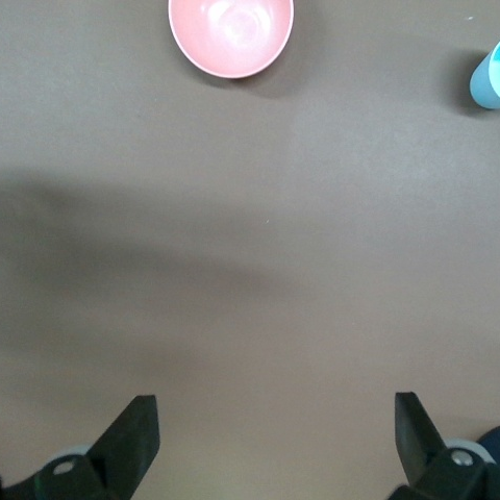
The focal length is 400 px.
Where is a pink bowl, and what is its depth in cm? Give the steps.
Pixel: (231, 39)
Opposite edges: (175, 39), (288, 39)
Apparent size = 288 - 175 = 113 px
True size: about 12.4 cm
Distance = focal length * true size / apparent size = 400 * 12.4 / 113 = 43.9 cm
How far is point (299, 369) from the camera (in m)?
0.560
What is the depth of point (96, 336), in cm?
56.0
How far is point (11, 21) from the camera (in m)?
0.486
